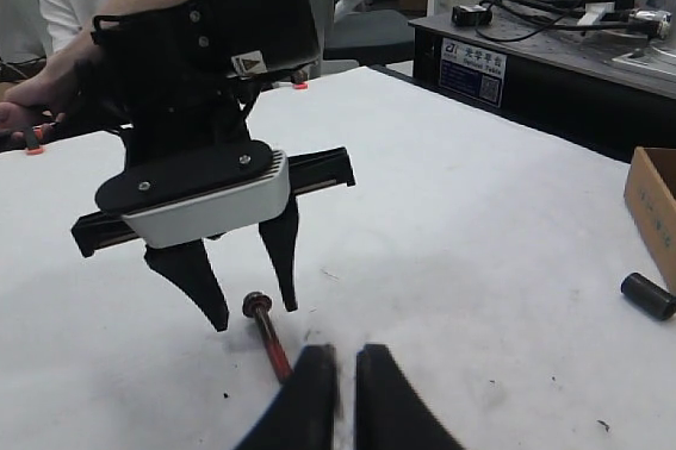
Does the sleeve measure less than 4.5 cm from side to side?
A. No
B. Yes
B. Yes
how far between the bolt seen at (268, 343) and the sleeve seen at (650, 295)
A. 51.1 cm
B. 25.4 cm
B. 25.4 cm
